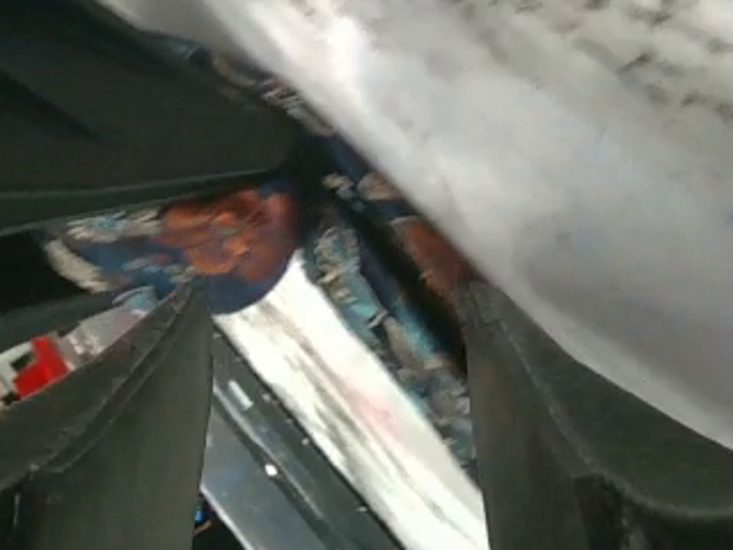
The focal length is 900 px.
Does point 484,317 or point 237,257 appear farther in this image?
point 237,257

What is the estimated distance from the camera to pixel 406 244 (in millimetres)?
172

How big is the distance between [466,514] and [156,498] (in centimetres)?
17.1

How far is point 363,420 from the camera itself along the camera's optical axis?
0.966 ft

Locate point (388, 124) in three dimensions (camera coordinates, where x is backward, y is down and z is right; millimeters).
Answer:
(-159, -27, 4)

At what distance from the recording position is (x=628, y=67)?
0.103 meters

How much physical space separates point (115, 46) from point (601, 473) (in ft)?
0.473

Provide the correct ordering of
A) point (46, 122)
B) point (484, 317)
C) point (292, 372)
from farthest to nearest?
point (292, 372), point (46, 122), point (484, 317)

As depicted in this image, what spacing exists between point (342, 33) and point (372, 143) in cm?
2.5

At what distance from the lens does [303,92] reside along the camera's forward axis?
0.586 feet

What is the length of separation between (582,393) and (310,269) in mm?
113

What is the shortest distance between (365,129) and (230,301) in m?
0.048

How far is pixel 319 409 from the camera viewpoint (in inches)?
13.08

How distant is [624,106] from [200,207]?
3.73 inches

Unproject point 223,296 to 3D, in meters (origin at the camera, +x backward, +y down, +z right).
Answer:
(-0.187, 0.004, -0.029)

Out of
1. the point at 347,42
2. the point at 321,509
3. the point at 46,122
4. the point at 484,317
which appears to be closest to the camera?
the point at 484,317

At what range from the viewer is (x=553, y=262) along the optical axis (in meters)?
0.143

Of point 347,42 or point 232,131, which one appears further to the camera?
point 232,131

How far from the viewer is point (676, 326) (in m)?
0.128

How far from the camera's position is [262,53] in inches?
7.21

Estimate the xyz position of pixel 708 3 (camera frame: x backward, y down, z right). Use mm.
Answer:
(-89, -28, 35)

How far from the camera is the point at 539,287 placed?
152mm

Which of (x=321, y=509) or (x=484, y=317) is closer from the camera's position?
(x=484, y=317)
